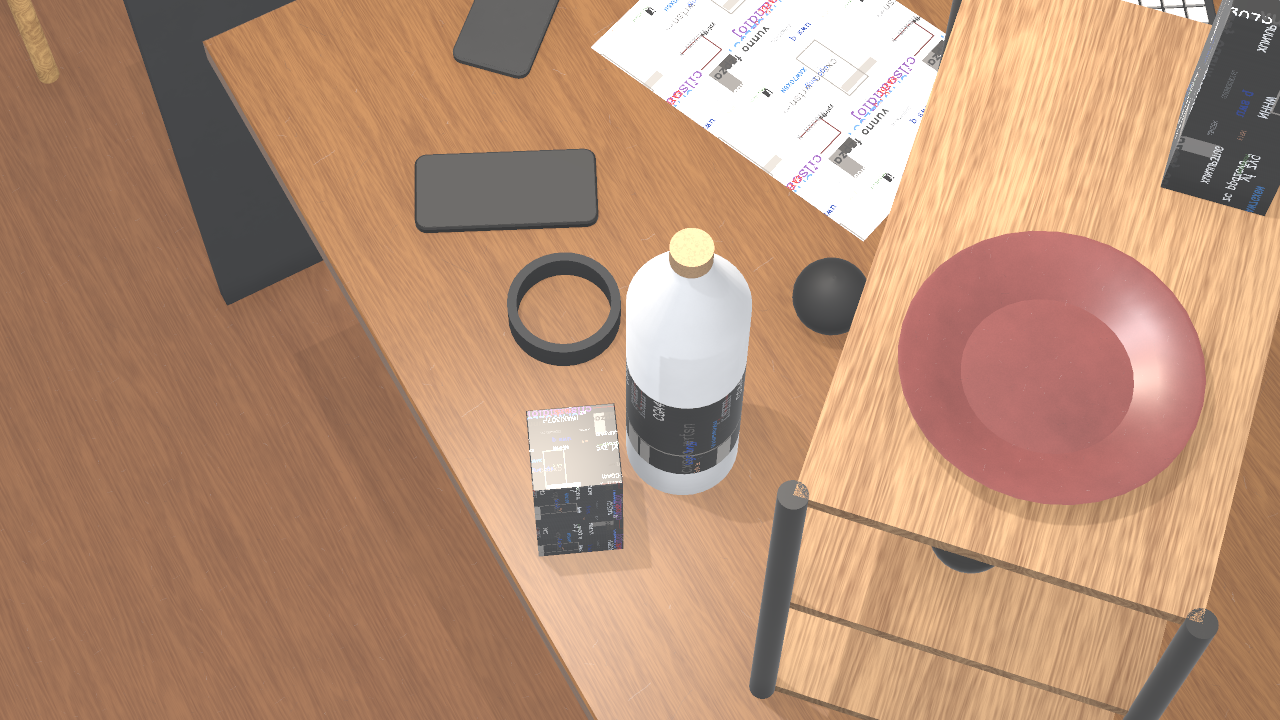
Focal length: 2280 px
How far is the ball near <828, 295> from me, looking through this camera (feet)? Leave out the unit.
5.9

How far is the bottle near <685, 365> from me, looking through this camera (feet)? Leave out the unit.
5.2

How far is the phone near <506, 190> from me, looking through this camera (feet)? Leave out the unit.
6.2

How far is the spot at pixel <620, 309> from me, looking through this camera (feet)? Leave out the unit.
6.0

How far is the spot at pixel <623, 277> from me, looking through this camera (feet)? Leave out the unit.
6.1

